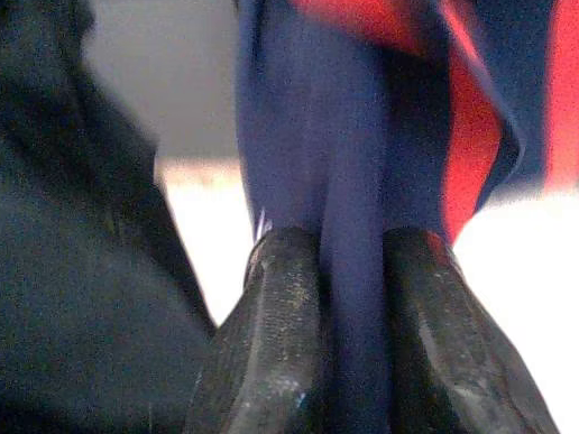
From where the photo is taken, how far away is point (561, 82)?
0.295ft

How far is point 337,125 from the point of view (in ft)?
0.28

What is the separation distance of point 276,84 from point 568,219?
3.250 feet

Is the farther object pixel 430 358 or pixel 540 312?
pixel 540 312

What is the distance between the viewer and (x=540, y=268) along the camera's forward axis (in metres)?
0.85

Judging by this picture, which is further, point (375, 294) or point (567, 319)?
point (567, 319)

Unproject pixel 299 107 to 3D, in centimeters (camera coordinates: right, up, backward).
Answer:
(0.2, 2.3, -9.6)

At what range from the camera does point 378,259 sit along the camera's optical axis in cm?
7.2

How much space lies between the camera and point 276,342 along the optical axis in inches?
2.30

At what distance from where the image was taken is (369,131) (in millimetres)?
81

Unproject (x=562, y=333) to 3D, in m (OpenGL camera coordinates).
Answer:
(0.488, -0.208, -0.778)

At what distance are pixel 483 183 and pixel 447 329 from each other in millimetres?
56

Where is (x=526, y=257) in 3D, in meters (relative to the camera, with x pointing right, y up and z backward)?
(0.471, -0.080, -0.870)

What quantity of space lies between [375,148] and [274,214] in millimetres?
33

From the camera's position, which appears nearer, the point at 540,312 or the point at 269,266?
the point at 269,266

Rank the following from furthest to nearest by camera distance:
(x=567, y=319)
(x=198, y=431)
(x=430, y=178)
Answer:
(x=567, y=319), (x=430, y=178), (x=198, y=431)

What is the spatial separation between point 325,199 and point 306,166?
12mm

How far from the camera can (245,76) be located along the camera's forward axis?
11.0 cm

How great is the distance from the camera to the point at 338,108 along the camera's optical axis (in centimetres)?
8.6

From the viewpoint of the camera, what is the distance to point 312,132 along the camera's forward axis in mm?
92

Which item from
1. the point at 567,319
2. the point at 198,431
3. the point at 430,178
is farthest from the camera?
the point at 567,319
